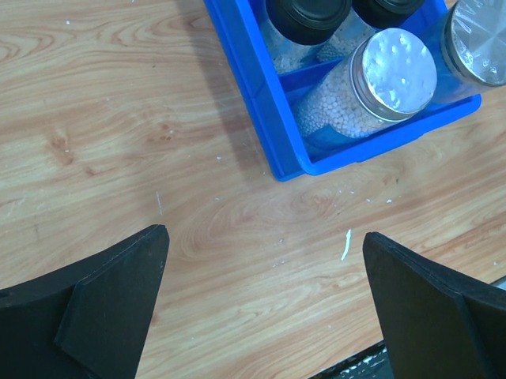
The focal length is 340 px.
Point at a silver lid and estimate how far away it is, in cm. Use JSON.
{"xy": [395, 69], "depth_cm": 21.2}
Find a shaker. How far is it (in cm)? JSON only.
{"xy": [376, 87], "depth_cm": 20.7}
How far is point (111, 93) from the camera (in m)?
0.314
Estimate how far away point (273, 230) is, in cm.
34.3
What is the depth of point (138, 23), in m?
0.327
